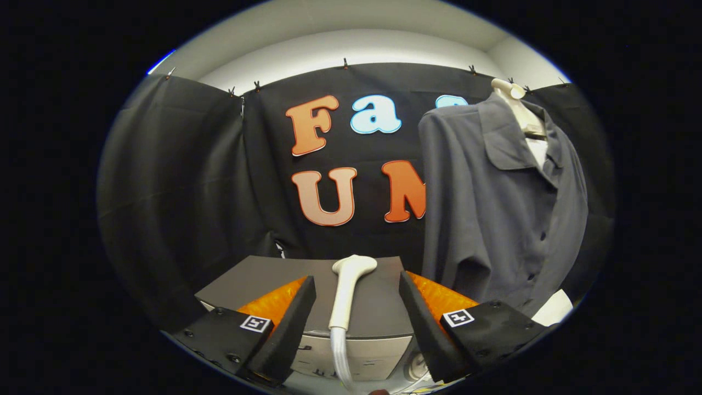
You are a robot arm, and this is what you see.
At which pixel can you see the grey shirt, and how far away, in millimeters?
(493,203), 187 millimeters
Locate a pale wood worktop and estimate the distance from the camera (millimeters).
The camera can't see the pale wood worktop from here.
What's the depth to the point at (355,115)? A rough figure will do. Answer in a sentence.
It's 793 millimeters away.
